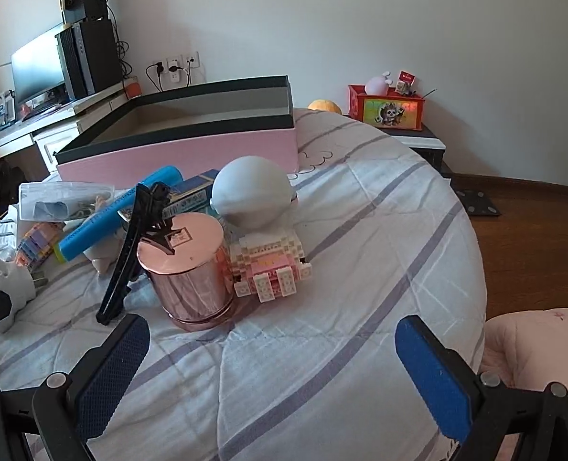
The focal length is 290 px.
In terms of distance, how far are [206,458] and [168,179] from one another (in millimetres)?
177

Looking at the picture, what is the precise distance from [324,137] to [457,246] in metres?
0.218

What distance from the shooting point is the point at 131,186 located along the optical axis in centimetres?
28.8

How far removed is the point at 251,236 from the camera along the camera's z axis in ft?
0.569

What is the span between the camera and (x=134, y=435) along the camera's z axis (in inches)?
3.87

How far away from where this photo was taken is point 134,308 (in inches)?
6.38

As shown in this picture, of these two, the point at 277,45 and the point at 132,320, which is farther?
the point at 277,45

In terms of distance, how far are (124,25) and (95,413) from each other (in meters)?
1.697

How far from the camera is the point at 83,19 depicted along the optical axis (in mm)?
833

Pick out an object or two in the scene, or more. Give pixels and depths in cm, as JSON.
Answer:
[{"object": "grey dome", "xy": [252, 191], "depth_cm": 16.1}, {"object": "striped white cloth", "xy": [324, 361], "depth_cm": 13.2}, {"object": "pink brick toy", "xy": [271, 264], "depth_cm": 15.7}, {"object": "rose-gold tin", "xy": [190, 271], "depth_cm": 13.0}, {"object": "open pink box", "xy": [190, 136], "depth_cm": 25.9}]

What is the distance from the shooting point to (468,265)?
17.3 cm

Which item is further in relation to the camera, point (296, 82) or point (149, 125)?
point (296, 82)

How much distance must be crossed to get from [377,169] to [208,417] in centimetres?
25.3

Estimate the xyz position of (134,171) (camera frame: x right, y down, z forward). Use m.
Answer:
(-0.157, -0.063, 0.277)

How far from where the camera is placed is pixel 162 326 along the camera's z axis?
5.97 inches

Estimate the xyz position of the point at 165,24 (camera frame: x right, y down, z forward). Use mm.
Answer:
(-570, -1027, 1107)

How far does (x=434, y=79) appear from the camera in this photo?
4.057ft

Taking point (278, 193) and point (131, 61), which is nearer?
point (278, 193)
